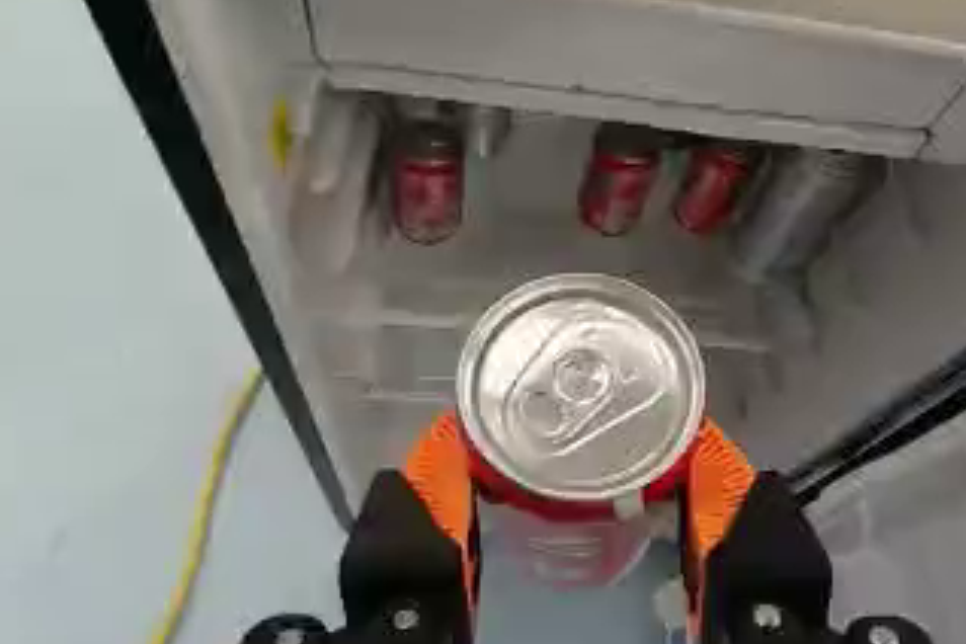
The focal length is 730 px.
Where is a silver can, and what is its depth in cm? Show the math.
Location: (584, 384)
Opposite edges: (580, 274), (580, 517)
Apparent span = 517 - 274 = 243 px
Real span ≈ 6.2 cm
Depth = focal length · real span / apparent span = 730 · 6.2 / 243 = 18.6 cm
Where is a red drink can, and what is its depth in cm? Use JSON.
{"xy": [426, 150], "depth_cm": 54.8}
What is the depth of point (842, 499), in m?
0.466
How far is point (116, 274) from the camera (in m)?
0.965
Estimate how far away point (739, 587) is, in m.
0.135
